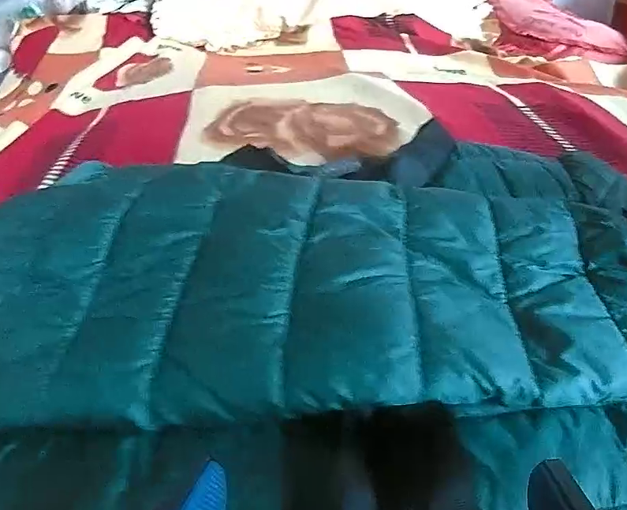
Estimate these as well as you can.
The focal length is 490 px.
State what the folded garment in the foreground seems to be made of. Quilted, padded synthetic fabric
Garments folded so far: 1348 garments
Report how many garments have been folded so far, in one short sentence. So far, 1348 garments have been folded.
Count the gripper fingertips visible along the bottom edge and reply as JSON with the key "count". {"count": 2}
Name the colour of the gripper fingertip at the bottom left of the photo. Blue
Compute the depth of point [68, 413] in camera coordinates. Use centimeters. 16.7
